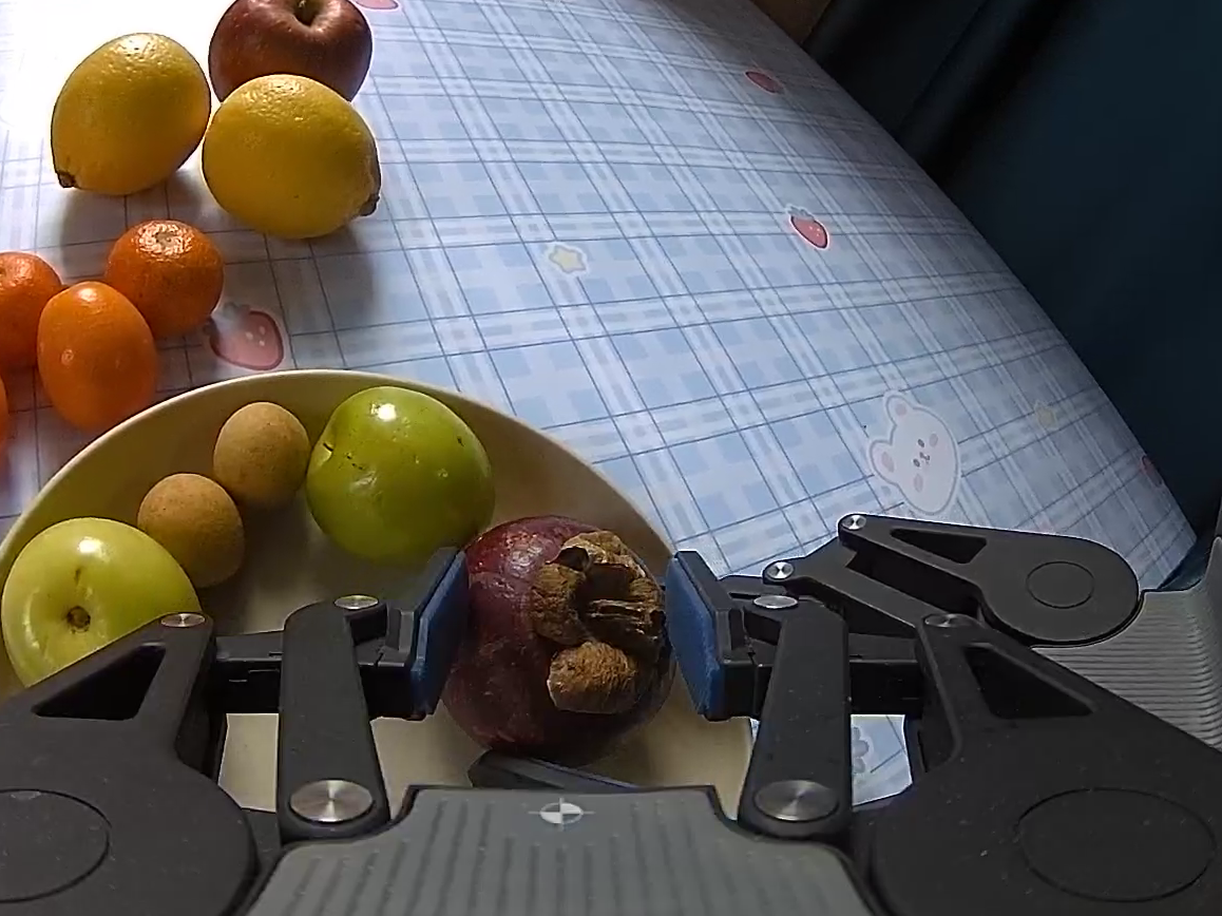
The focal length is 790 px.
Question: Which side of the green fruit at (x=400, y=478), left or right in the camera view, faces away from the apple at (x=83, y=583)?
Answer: Right

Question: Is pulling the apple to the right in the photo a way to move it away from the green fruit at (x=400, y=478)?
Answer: No

